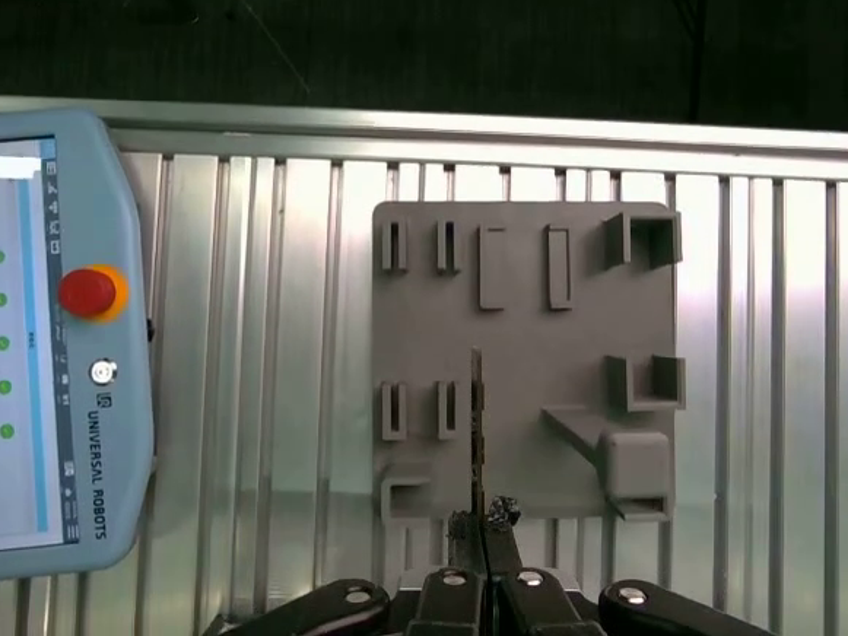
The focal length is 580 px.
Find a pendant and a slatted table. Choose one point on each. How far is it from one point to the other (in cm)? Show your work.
Pendant: pixel (50, 377), depth ≈ 36.0 cm
Slatted table: pixel (794, 377), depth ≈ 40.5 cm
Offset across the image ≈ 49.7 cm
Depth offset = 40.5 − 36.0 = 4.5 cm
Straight-line distance = √(offset across the image² + depth offset²) = √(49.7² + 4.5²) = 49.9 cm
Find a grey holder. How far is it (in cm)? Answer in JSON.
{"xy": [561, 333], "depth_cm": 39.7}
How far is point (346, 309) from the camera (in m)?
0.398
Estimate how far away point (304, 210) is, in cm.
40.1
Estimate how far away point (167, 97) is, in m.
1.215
